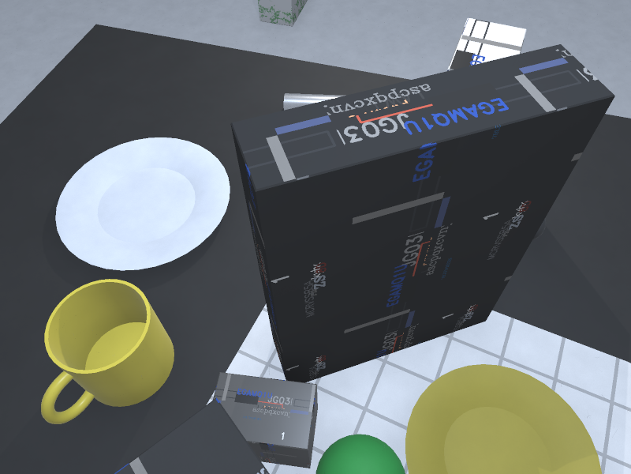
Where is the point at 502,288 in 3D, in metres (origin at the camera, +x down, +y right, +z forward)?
(0.047, 0.171, 0.467)

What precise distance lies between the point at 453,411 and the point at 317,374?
0.128m

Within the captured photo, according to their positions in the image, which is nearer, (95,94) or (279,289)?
(279,289)

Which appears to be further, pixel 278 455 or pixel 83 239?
pixel 83 239

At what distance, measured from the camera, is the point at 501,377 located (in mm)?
474

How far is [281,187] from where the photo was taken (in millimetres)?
256

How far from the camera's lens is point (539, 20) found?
229.1 cm

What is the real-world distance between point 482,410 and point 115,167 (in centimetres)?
50.5

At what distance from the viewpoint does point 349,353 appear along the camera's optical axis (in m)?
0.467

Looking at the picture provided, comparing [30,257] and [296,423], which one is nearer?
[296,423]

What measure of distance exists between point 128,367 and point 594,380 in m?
0.427

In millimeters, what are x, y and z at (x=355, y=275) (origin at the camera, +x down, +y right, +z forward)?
(27, 28, 354)

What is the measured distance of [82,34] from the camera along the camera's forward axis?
227.9 cm

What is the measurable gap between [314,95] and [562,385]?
45.9 cm

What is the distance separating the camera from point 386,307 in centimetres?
41.4

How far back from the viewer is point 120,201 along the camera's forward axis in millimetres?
619

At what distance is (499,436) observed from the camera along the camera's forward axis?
0.454m
